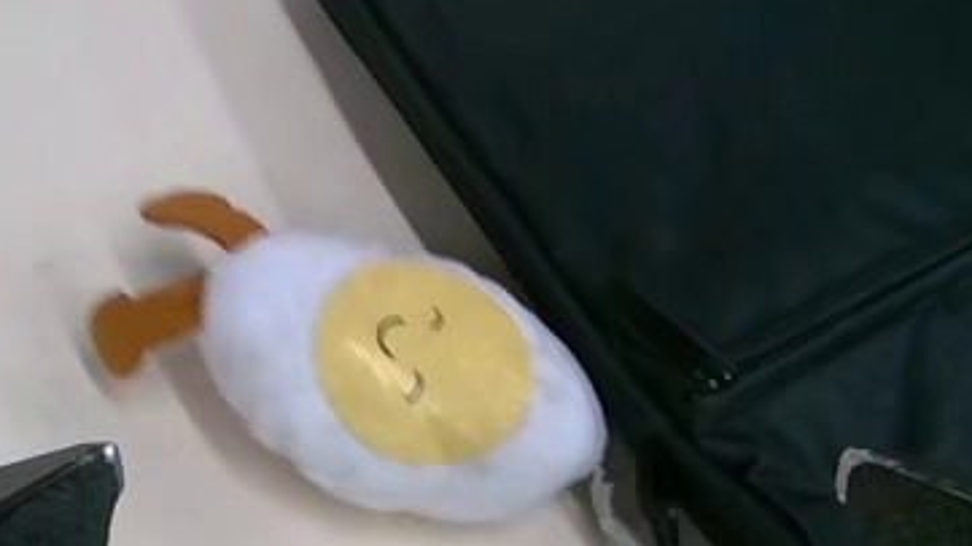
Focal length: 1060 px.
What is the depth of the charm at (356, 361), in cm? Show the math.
Actual size ≈ 10.4 cm
Opposite edges: (183, 279), (592, 473)
Size in pixels = √((592 - 183)² + (473 - 279)²) = 453 px
Distance = focal length × actual size / size in pixels = 1060 × 10.4 / 453 = 24.3 cm
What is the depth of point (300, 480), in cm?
25.1
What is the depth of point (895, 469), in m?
0.094
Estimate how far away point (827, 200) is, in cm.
26.4
